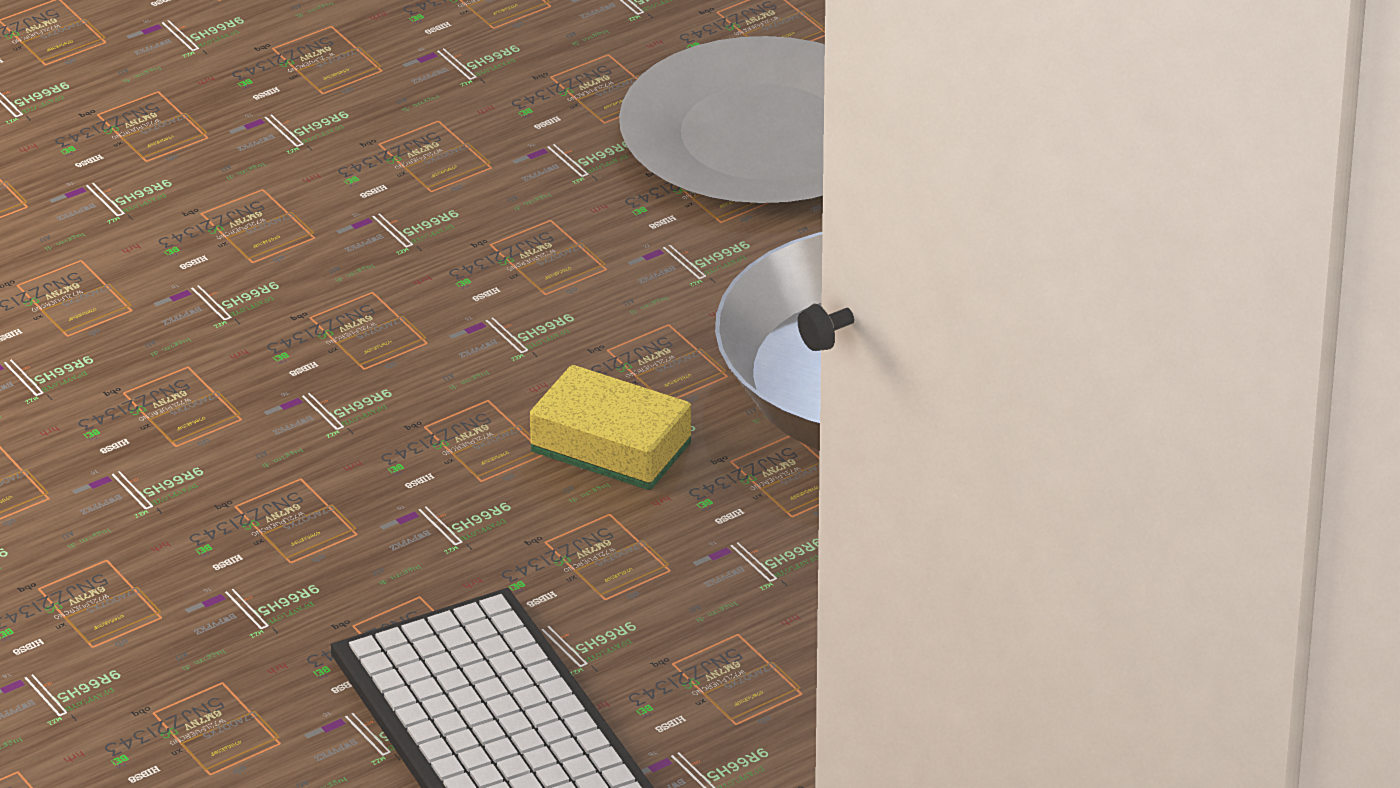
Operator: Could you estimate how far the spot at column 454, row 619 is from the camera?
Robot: 3.65m.
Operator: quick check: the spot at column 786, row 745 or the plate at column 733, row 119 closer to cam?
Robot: The spot at column 786, row 745.
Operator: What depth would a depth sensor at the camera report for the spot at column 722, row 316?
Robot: 3.87m.
